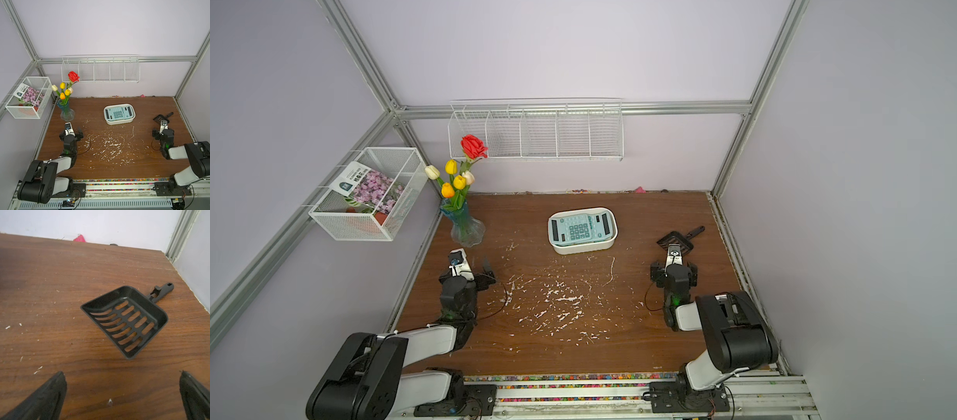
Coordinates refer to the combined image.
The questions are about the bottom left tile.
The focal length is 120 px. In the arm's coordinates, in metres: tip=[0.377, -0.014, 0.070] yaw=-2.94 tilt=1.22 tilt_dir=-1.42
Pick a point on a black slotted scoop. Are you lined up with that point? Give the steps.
Black slotted scoop: pixel (127, 322)
Going straight down, the gripper lands at: (114, 395)
Error right in the image ≈ 0.017 m
Error up in the image ≈ 0.097 m
Image right, in the arm's axes = (cos(yaw), sin(yaw)) = (cos(-2.94), sin(-2.94)) = (-0.980, -0.200)
Image up, in the arm's axes = (-sin(yaw), cos(yaw)) = (0.200, -0.980)
Move = error right * image right + error up * image up = 0.017 * (-0.980, -0.200) + 0.097 * (0.200, -0.980) = (0.003, -0.098) m
Target = tip + move = (0.377, -0.014) + (0.003, -0.098) = (0.380, -0.112) m
Distance to move = sqrt(0.003^2 + (-0.098)^2) = 0.098 m
Lined up (within 0.02 m)? 0.098 >= 0.02, so no
